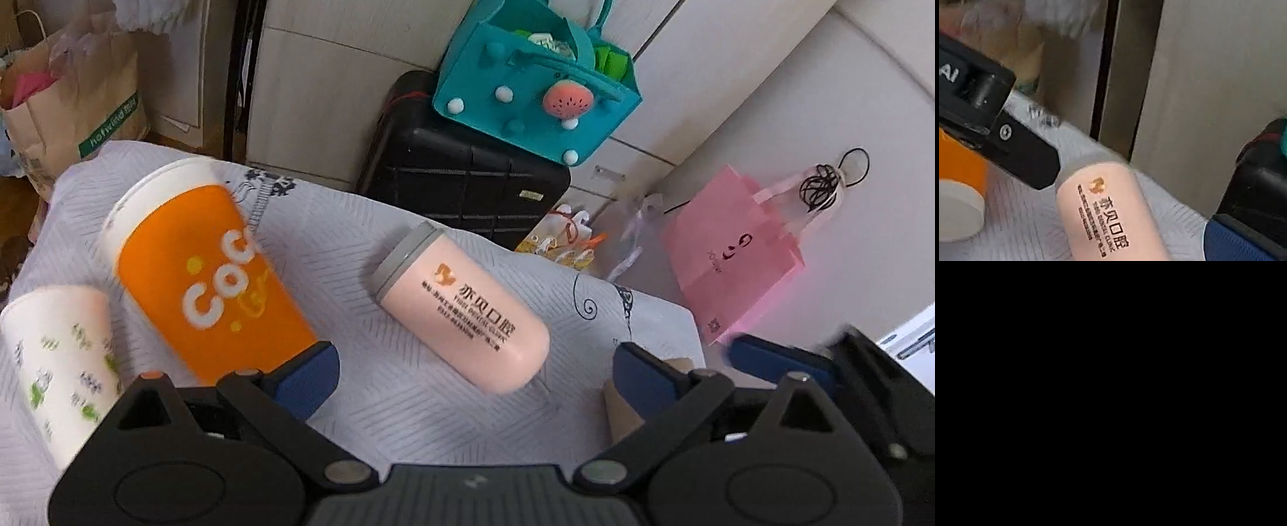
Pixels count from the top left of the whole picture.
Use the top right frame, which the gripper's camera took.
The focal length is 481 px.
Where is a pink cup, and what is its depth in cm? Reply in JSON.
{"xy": [1119, 240], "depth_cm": 28.6}
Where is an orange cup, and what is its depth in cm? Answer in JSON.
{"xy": [943, 189], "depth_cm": 30.8}
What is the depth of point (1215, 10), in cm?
85.1
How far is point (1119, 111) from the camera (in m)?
1.37
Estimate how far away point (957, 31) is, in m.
1.13
